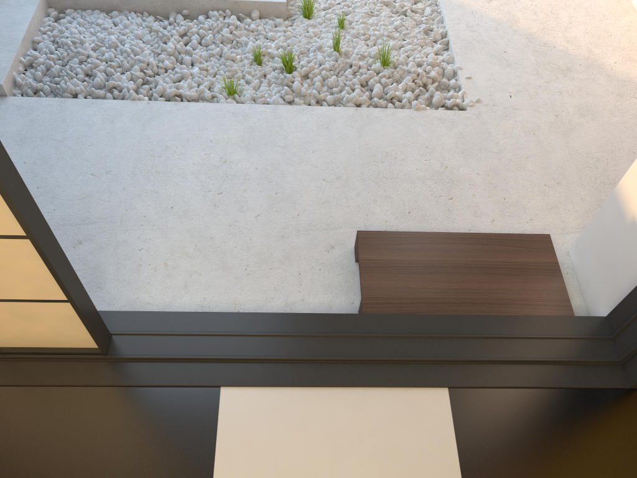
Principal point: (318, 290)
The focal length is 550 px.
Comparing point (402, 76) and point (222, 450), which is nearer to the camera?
point (222, 450)

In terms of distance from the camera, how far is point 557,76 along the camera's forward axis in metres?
2.65

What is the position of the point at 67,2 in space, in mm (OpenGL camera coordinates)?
(-1256, 1441, -2748)

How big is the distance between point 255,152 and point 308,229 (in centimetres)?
46

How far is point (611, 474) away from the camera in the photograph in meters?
1.50

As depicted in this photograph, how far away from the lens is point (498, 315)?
1.75 metres

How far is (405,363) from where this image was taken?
164 centimetres

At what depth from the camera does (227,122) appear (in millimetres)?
2361

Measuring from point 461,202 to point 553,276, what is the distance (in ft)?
1.59

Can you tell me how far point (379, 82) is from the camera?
258 cm

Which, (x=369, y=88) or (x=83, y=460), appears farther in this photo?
(x=369, y=88)

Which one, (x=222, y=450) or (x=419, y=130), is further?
(x=419, y=130)

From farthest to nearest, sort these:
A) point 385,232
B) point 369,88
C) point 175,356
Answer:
point 369,88, point 385,232, point 175,356

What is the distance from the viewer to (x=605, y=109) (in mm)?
2541

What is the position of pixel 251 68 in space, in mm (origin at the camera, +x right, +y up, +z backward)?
(-317, 1057, -2606)

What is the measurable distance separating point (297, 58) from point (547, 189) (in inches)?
51.7

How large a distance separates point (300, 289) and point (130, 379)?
646 mm

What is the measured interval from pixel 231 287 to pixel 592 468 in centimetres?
124

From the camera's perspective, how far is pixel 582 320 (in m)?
1.76

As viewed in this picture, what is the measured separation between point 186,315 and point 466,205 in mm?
1183

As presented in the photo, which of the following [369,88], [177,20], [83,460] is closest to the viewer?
[83,460]

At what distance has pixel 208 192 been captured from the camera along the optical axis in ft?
7.03

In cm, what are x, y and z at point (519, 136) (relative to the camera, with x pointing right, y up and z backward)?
(88, 68, -241)
